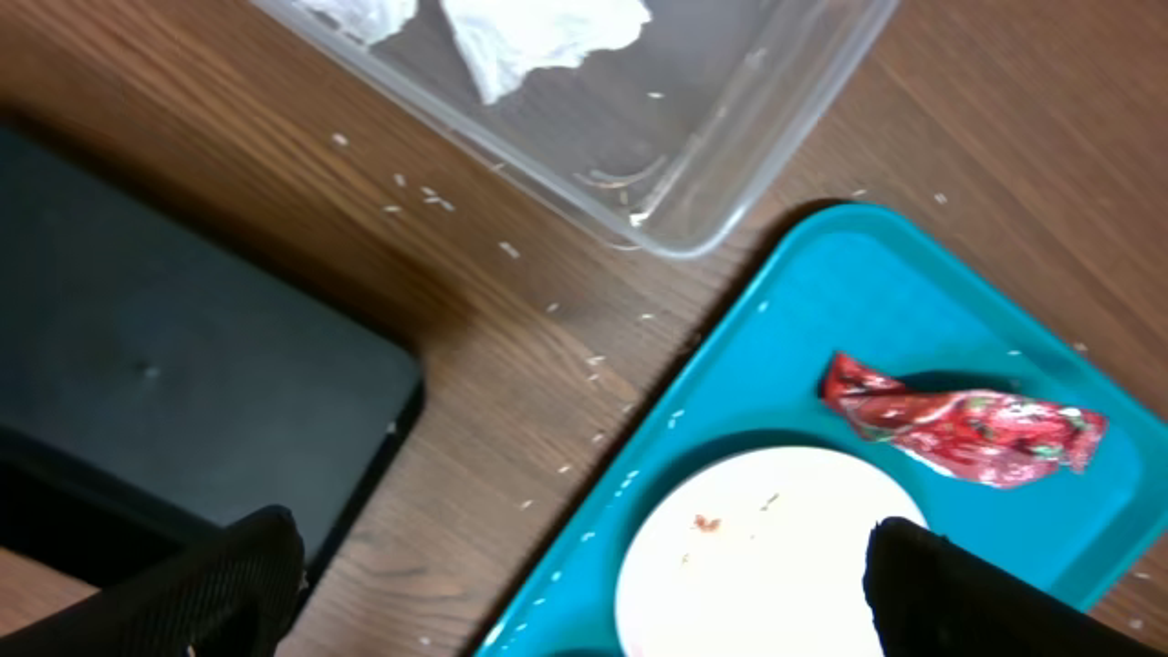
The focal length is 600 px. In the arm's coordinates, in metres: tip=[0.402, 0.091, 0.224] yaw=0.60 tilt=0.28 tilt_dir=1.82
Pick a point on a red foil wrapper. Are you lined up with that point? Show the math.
Red foil wrapper: pixel (995, 438)
Going straight down, the gripper lands at: (543, 309)
Offset right in the image ≈ 0.239 m
Offset up in the image ≈ -0.064 m
Image right, in the arm's axes = (cos(yaw), sin(yaw)) = (cos(0.60), sin(0.60)) = (0.825, 0.565)
Image up, in the arm's axes = (-sin(yaw), cos(yaw)) = (-0.565, 0.825)
Move = offset right × image right + offset up × image up = 0.239 × (0.825, 0.565) + (-0.064) × (-0.565, 0.825) = (0.233, 0.082) m
Target = tip + move = (0.402, 0.091) + (0.233, 0.082) = (0.635, 0.173) m
Length of the move = √(0.233² + 0.082²) = 0.247 m
Lined up (within 0.02 m)? 0.247 ≥ 0.02, so no
